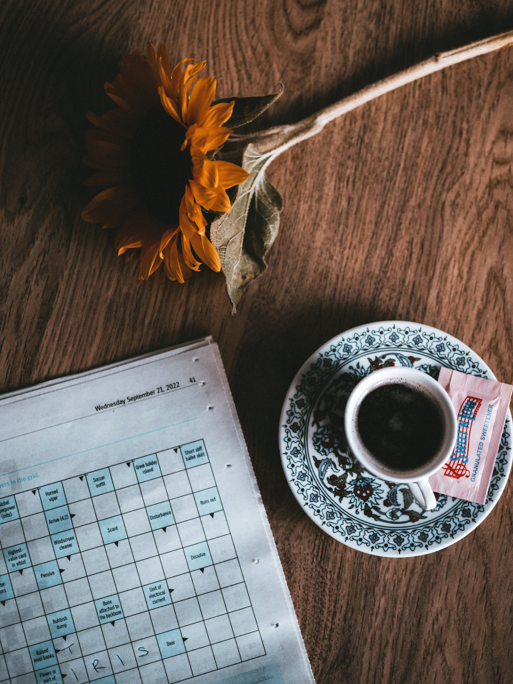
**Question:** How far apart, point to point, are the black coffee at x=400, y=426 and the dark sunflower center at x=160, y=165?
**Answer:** 7.7 inches

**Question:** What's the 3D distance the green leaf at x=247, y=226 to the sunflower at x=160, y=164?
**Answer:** 2.2 inches

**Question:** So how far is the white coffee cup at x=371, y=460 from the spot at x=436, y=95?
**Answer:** 8.7 inches

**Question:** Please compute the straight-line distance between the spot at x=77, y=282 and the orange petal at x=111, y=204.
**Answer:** 2.1 inches

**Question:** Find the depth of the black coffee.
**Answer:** 12.7 inches

